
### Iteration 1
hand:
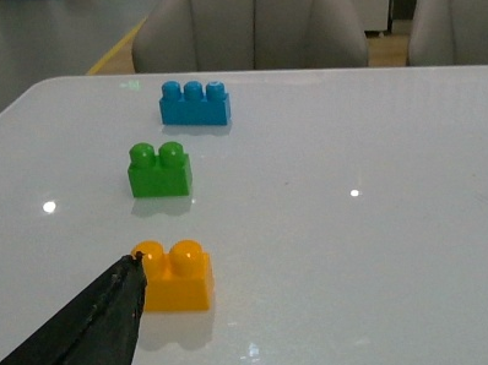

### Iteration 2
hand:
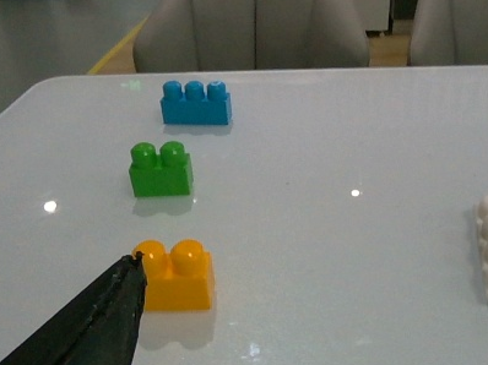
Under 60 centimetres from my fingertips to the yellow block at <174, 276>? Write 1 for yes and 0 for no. 1
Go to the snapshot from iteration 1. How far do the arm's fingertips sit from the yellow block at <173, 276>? Roughly 31.9 centimetres.
